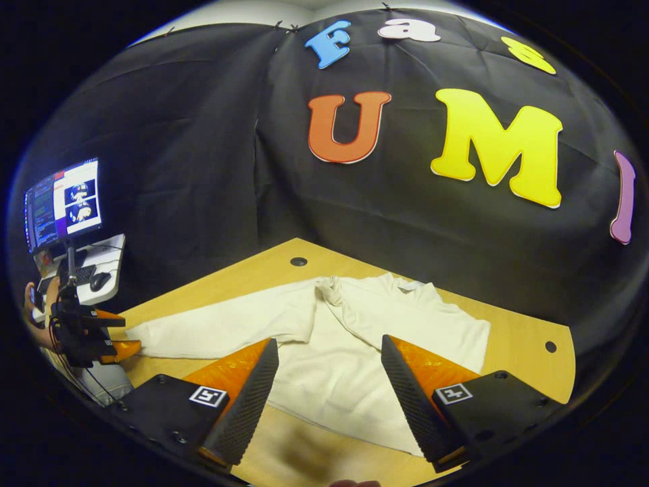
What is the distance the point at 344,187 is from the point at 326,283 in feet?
1.177

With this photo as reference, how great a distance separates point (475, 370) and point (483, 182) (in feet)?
1.600

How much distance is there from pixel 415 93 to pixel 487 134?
242mm

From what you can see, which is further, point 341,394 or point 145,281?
point 145,281

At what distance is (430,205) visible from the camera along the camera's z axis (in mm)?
531

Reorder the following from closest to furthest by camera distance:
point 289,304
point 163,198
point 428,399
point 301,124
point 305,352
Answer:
1. point 428,399
2. point 305,352
3. point 289,304
4. point 301,124
5. point 163,198

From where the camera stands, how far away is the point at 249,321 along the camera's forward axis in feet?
1.400

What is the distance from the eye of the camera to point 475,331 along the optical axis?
38.9 cm

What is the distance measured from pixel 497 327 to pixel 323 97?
97.2cm

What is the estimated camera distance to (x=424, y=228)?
0.562m

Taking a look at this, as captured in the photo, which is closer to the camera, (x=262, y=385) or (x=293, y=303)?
(x=262, y=385)

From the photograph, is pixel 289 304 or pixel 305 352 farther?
pixel 289 304

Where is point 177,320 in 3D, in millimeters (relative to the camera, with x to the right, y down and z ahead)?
(-351, 204, 398)

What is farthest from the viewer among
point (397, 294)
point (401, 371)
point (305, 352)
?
point (397, 294)

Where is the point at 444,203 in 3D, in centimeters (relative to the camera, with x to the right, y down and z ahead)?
(31.6, -12.1, 50.4)

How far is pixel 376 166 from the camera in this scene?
0.593 m

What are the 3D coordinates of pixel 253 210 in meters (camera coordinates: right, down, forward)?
(-0.317, -0.168, 0.930)

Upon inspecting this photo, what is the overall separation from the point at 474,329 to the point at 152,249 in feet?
4.493

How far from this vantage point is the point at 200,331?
1.265 feet

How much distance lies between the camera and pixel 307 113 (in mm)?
658

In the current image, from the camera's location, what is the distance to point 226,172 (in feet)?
2.649

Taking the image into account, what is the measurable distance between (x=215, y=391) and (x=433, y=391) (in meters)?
0.095

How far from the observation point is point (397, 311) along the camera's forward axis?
1.580ft
